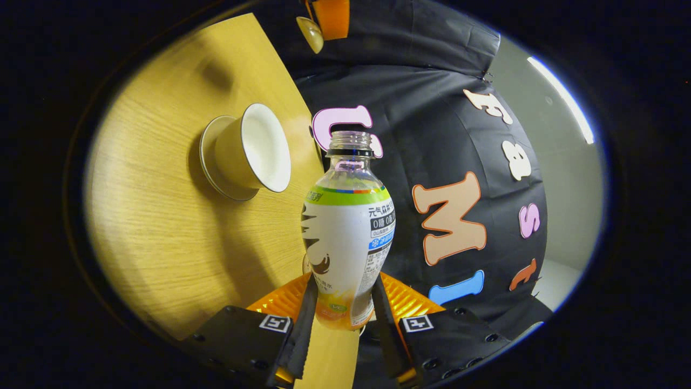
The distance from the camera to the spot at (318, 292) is 112 mm.
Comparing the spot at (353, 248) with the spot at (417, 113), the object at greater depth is the spot at (417, 113).
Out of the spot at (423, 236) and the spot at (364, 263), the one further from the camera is the spot at (423, 236).
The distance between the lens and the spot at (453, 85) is 515 mm.
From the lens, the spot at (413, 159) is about 621 mm away.
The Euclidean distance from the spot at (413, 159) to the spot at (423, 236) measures 346 mm.
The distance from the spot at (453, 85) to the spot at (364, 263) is 915 mm.
